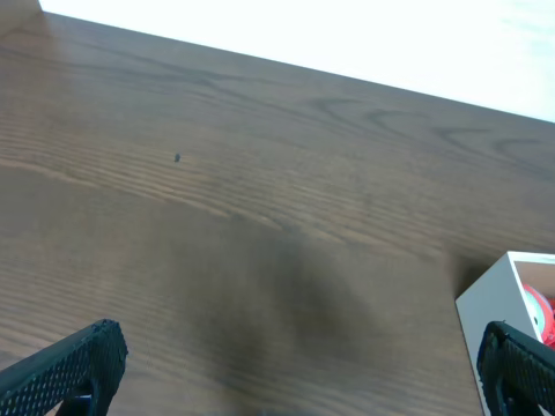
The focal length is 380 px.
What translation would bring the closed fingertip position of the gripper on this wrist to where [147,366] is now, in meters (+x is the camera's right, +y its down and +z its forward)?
(-0.117, 0.105, 0.236)

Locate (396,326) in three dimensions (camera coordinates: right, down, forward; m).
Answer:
(0.119, 0.119, 0.371)

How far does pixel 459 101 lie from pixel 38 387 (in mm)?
702

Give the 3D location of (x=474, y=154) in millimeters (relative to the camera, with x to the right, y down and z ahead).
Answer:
(297, -81, 549)

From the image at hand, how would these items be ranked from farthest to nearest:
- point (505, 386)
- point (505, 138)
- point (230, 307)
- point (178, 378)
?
point (505, 138)
point (230, 307)
point (178, 378)
point (505, 386)

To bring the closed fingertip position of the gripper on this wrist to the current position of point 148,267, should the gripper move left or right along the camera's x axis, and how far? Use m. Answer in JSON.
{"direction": "left", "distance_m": 0.135}

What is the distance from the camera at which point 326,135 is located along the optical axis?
1.783 ft

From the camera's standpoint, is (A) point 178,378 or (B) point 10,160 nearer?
(A) point 178,378

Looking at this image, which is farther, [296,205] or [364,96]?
[364,96]

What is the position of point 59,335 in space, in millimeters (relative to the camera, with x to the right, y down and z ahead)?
(-194, 114, 342)

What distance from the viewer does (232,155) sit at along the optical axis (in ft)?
1.643

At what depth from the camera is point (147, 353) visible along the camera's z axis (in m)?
0.338

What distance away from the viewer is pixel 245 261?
404mm

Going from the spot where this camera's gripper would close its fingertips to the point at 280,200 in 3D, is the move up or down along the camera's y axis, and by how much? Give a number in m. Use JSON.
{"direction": "up", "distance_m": 0.043}

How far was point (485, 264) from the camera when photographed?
0.428m

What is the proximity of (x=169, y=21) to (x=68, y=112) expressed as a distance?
24.2cm

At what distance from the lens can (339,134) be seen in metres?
0.548

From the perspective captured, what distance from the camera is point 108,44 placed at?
2.088 ft

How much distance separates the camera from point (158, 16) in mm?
639

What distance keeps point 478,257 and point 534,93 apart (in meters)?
0.346

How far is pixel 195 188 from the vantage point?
459mm

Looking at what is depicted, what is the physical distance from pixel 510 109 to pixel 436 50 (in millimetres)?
175

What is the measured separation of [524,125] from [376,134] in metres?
0.274

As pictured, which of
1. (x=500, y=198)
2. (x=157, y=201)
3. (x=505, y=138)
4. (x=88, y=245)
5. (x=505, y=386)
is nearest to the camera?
(x=505, y=386)

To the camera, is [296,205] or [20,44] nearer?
[296,205]

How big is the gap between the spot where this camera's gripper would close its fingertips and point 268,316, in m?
0.282

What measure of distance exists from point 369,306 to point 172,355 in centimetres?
19.5
